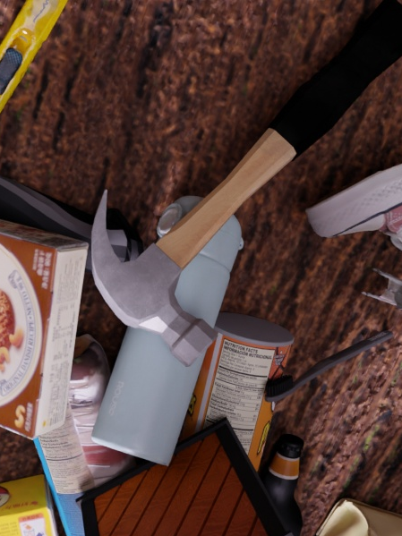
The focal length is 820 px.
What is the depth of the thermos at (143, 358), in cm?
64.6
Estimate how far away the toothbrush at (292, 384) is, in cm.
70.6
